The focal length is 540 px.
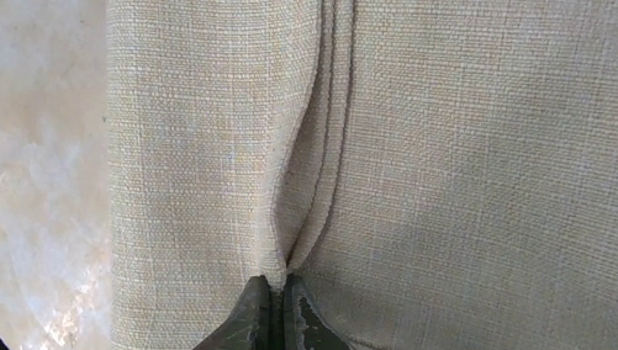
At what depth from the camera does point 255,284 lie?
0.134m

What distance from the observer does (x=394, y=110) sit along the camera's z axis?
133 millimetres

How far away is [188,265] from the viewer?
150 mm

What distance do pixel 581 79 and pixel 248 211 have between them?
8.6cm

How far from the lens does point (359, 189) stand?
0.453ft

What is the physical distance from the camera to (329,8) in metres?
0.132

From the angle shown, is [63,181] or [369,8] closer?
[369,8]

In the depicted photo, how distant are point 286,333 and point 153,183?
64 millimetres

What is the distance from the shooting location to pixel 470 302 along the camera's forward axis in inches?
5.11

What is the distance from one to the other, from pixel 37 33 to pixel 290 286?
127 millimetres

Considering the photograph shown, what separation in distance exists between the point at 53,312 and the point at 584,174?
18.1cm

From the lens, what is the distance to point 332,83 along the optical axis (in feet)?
0.444

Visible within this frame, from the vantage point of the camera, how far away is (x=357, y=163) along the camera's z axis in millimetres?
138

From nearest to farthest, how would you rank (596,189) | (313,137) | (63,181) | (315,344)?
(315,344) < (596,189) < (313,137) < (63,181)

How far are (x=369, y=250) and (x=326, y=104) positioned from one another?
39 mm

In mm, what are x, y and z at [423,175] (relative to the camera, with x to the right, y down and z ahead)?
(28, 0, 131)

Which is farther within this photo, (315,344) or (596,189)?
(596,189)

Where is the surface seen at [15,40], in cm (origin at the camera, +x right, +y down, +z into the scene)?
(-10.3, -4.7, 18.6)

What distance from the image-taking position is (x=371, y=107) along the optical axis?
0.135 metres

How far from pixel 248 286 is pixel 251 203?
0.024 meters

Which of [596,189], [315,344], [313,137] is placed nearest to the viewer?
[315,344]

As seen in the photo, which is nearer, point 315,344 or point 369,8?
point 315,344

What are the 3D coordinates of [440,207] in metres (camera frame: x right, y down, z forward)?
(0.032, 0.008, 0.130)
